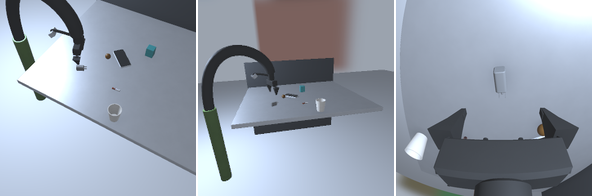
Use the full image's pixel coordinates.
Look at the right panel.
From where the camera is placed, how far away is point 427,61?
248 millimetres

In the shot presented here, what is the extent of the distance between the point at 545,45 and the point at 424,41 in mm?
240

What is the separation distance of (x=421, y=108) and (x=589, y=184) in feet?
2.772

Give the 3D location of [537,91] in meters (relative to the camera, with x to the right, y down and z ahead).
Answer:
(0.095, -0.014, 0.276)

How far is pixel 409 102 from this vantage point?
1.053ft

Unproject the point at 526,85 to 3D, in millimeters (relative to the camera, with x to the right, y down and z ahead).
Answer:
(69, -27, 268)

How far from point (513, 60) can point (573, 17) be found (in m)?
0.148

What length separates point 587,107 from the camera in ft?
0.959

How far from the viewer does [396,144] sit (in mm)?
1799

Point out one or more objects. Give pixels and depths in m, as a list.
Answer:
- ball (541,130): 0.310 m
- cup (417,146): 0.351 m
- charger (500,80): 0.231 m

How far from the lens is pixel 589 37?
0.192 m

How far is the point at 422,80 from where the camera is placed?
277mm

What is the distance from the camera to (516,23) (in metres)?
0.199

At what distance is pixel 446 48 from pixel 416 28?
82mm

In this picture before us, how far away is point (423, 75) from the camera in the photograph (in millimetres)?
268
